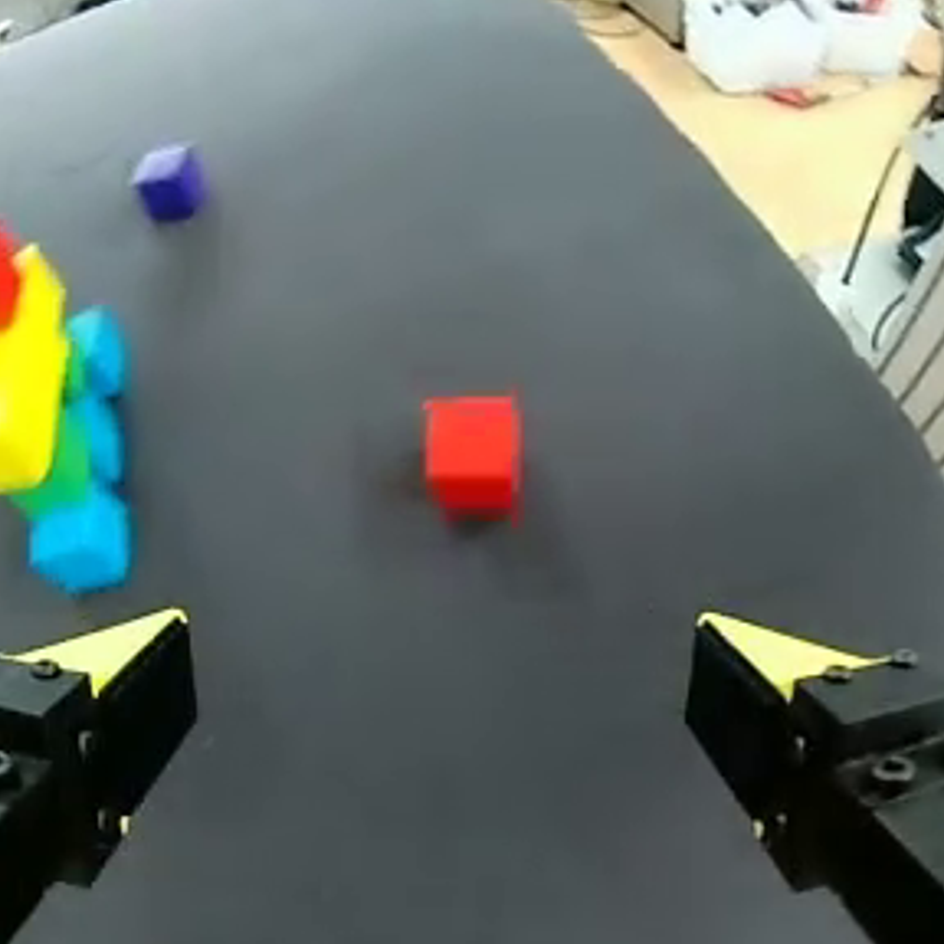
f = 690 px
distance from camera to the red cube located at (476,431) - 9.6 in
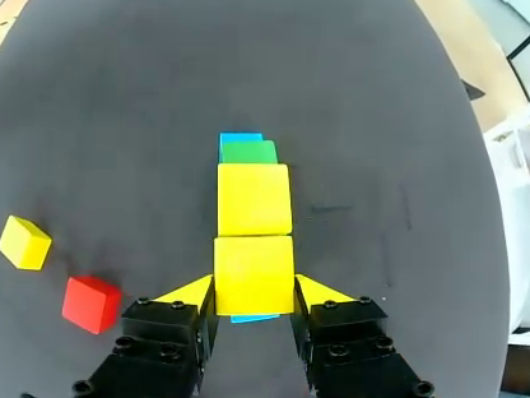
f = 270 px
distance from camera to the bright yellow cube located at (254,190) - 4.3 in
